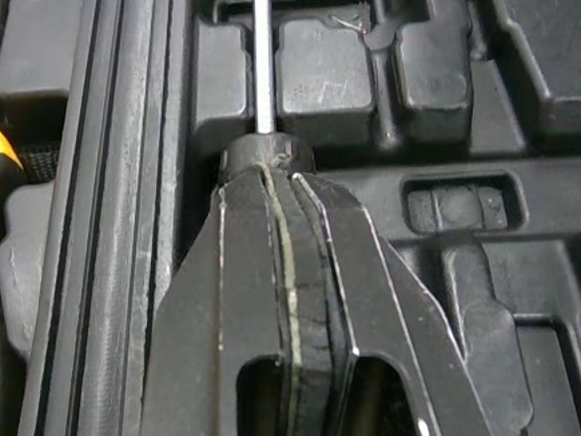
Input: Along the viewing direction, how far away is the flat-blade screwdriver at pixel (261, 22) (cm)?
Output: Estimated at 12 cm.
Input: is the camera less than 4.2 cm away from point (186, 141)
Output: No
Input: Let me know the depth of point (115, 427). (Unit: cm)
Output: About 8 cm from the camera.
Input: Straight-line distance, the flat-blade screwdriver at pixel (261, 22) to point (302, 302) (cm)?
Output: Approximately 8 cm.
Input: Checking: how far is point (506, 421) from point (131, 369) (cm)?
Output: Roughly 6 cm in a straight line.
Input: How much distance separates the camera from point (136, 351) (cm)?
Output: Depth: 8 cm.
